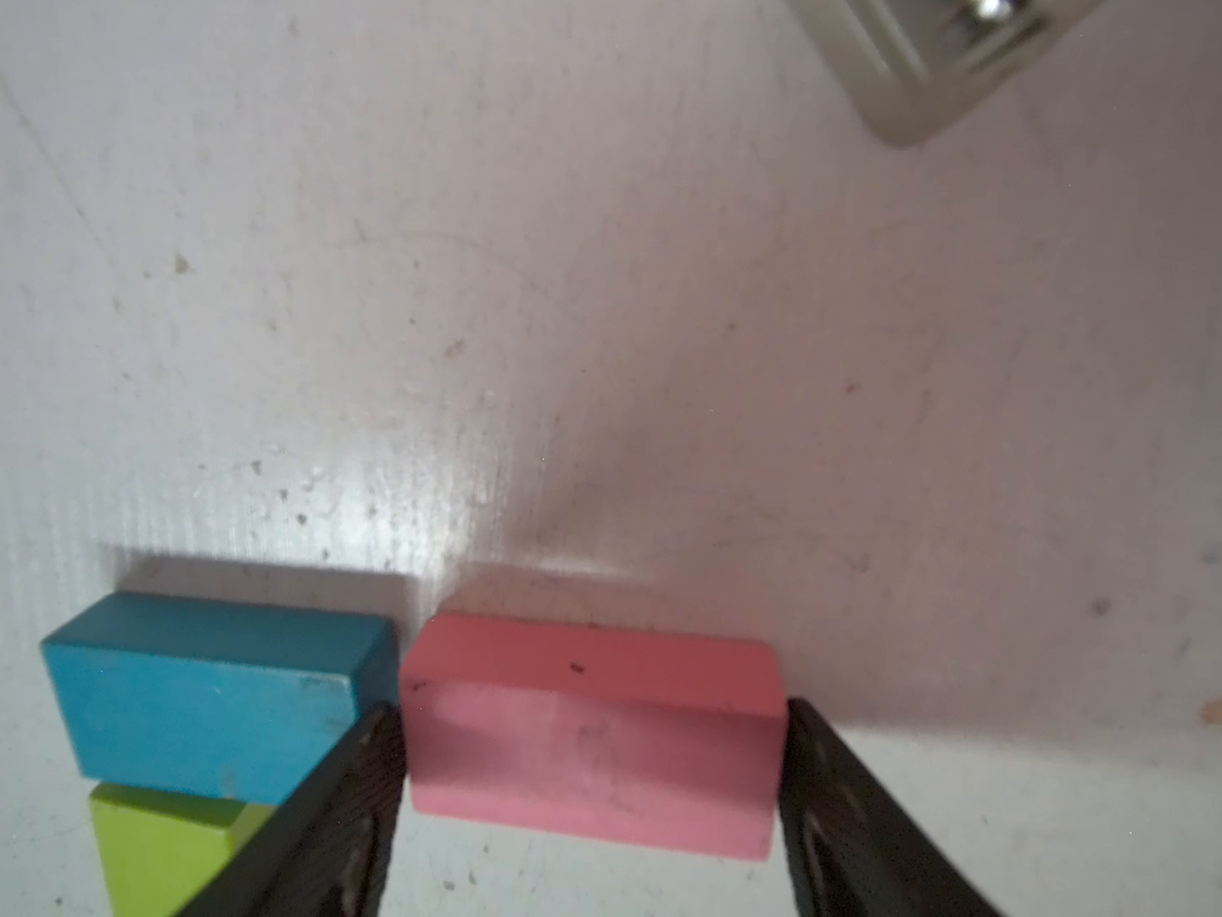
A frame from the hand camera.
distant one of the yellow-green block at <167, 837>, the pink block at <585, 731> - The yellow-green block.
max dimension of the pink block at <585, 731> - 6 cm.
